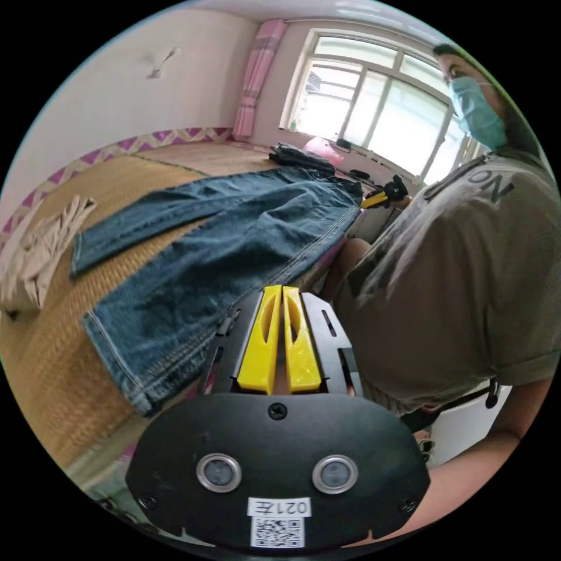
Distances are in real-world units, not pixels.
* **spatial distance the spot at pixel x=197, y=179 to the spot at pixel x=153, y=229:** 18.3 in.
* **deeper of the spot at pixel x=297, y=160 and the spot at pixel x=197, y=179:** The spot at pixel x=297, y=160.
* **spatial distance the spot at pixel x=149, y=178 to the spot at pixel x=318, y=149:** 68.2 in.
* **larger camera distance the spot at pixel x=318, y=149 or the spot at pixel x=363, y=170:** The spot at pixel x=363, y=170.
* **the spot at pixel x=161, y=217 / the spot at pixel x=297, y=160 distance:** 48.1 in.
* **the spot at pixel x=161, y=217 depth:** 15.3 in.
* **the spot at pixel x=153, y=229 distance to camera:** 14.1 in.
* **the spot at pixel x=149, y=178 distance from viewpoint:** 23.1 in.
